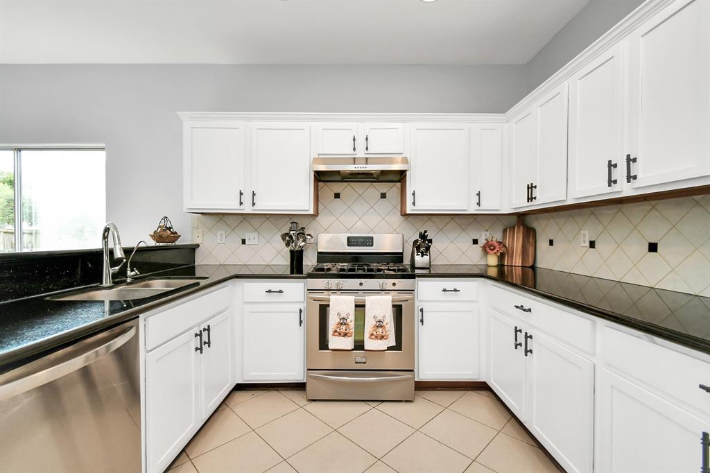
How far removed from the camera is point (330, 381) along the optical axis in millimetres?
2154

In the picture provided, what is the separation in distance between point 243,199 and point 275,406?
161 centimetres

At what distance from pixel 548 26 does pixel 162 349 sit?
3398mm

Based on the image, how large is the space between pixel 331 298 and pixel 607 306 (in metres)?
1.54

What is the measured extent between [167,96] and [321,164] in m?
1.84

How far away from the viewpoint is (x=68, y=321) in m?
1.04

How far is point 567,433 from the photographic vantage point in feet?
4.51

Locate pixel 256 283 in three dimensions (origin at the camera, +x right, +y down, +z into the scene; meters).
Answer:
(-0.75, 0.35, 2.26)

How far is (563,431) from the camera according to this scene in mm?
1404

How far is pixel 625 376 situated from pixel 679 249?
0.80 meters

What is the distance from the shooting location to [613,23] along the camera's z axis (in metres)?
1.89

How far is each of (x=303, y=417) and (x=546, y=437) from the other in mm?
1420

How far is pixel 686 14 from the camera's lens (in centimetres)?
109

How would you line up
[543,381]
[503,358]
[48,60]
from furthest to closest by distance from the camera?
[48,60], [503,358], [543,381]

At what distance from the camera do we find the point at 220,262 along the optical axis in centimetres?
284

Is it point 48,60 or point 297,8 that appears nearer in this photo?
point 297,8

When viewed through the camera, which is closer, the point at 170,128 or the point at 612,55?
the point at 612,55

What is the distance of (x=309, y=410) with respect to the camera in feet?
6.80

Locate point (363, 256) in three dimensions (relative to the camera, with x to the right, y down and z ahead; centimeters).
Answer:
(8, 19, 276)

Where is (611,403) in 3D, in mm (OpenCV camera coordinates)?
(993, 647, 1151)

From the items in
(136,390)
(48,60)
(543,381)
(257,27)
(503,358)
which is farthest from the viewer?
(48,60)

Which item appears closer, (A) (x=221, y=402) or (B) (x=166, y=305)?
(B) (x=166, y=305)

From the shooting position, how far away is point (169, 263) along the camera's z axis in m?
2.43
